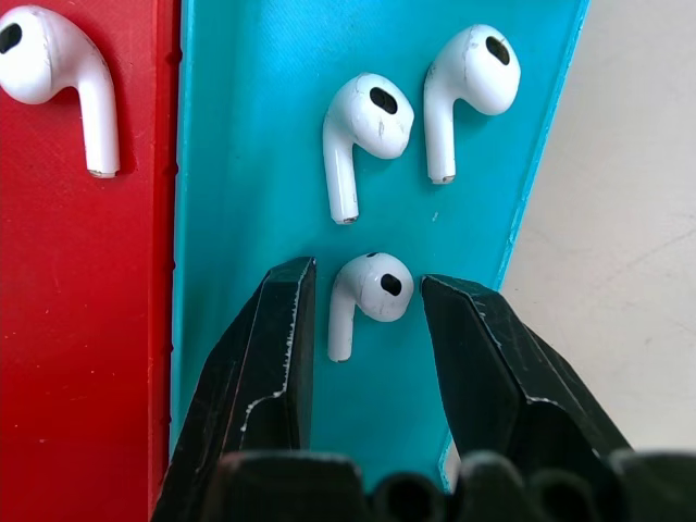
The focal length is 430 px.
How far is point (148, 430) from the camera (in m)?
0.107
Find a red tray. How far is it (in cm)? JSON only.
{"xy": [85, 252], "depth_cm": 9.6}
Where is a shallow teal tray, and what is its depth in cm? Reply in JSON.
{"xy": [266, 62], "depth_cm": 8.7}
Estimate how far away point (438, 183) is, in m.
0.095
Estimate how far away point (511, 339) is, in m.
0.070
